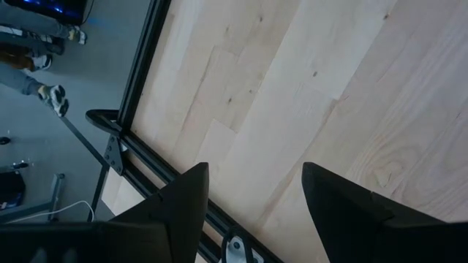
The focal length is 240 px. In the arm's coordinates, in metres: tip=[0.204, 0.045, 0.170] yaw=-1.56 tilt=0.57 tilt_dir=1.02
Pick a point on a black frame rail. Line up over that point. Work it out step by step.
Black frame rail: at (112, 120)
Where the gripper would land: (323, 142)
Gap right in the picture ~ -0.378 m
Gap up in the picture ~ 0.027 m
Picture right, in the arm's axes = (cos(yaw), sin(yaw)) = (cos(-1.56), sin(-1.56)) = (0.011, -1.000)
Picture up, in the arm's axes = (-sin(yaw), cos(yaw)) = (1.000, 0.011)
Move = gap right * picture right + gap up * picture up = -0.378 * (0.011, -1.000) + 0.027 * (1.000, 0.011) = (0.023, 0.378) m
New position = tip + move = (0.204, 0.045) + (0.023, 0.378) = (0.227, 0.423) m
Distance to move = sqrt(0.023**2 + 0.378**2) = 0.379 m
Lined up to begin with (within 0.02 m)? 0.379 >= 0.02, so no
